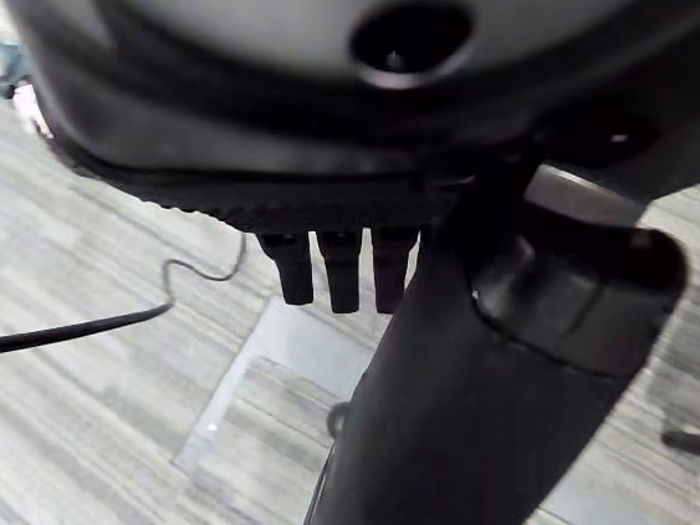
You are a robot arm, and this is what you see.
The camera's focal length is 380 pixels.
The camera depth at the point at x=254, y=27 is 4.6 cm.
The z-distance from the camera to the point at x=648, y=387 is 54.4 cm.
The point at x=303, y=381 sits 62.4 cm from the camera.
The point at x=509, y=16 lies at roughly 4.1 cm from the camera.
The distance separating the point at x=648, y=387 and the point at x=296, y=320 is roughly 57.1 cm.
